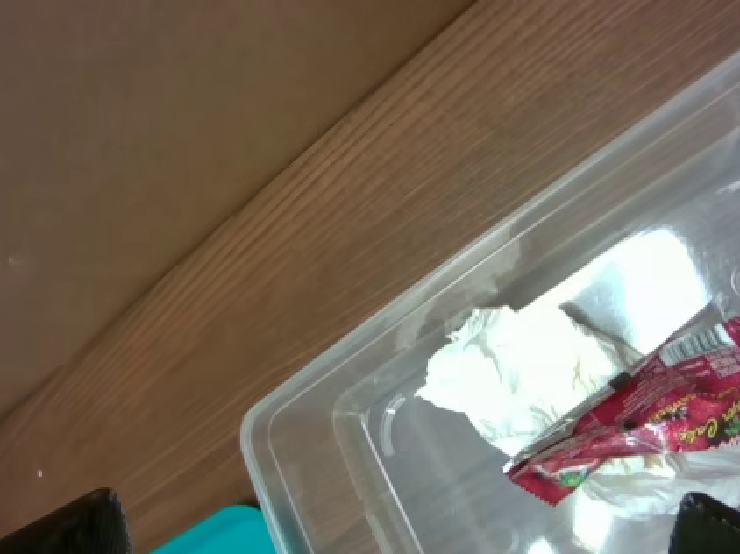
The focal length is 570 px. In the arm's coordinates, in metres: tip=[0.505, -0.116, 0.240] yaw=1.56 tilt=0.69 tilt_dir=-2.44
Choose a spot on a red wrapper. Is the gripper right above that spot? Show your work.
Red wrapper: at (711, 395)
Going straight down, the gripper lands at: (590, 417)
Offset right in the image ~ 0.049 m
Offset up in the image ~ 0.012 m
Image right, in the arm's axes = (cos(yaw), sin(yaw)) = (cos(1.56), sin(1.56)) = (0.011, 1.000)
Image up, in the arm's axes = (-sin(yaw), cos(yaw)) = (-1.000, 0.011)
Move = offset right * image right + offset up * image up = 0.049 * (0.011, 1.000) + 0.012 * (-1.000, 0.011) = (-0.011, 0.049) m
Goal = tip + move = (0.505, -0.116) + (-0.011, 0.049) = (0.494, -0.067) m
Distance to move = sqrt((-0.011)**2 + 0.049**2) = 0.050 m
Lined up (within 0.02 m)? 0.050 >= 0.02, so no
